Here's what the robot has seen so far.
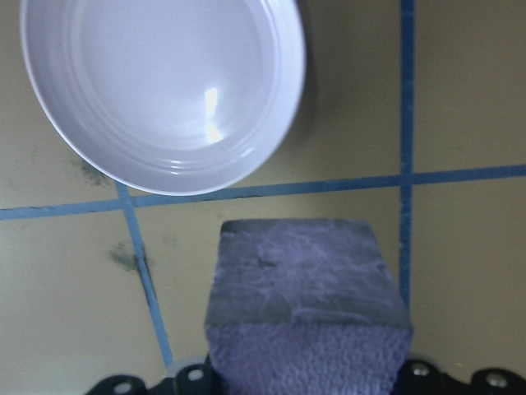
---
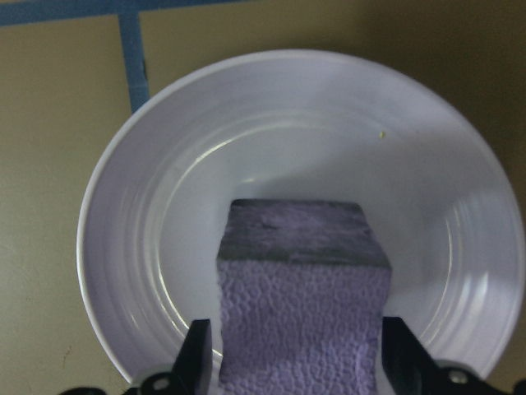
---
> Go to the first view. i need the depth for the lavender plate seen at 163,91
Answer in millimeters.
294 millimeters
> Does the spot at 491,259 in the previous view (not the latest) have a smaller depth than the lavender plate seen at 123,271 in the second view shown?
no
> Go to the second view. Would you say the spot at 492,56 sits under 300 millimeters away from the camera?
yes
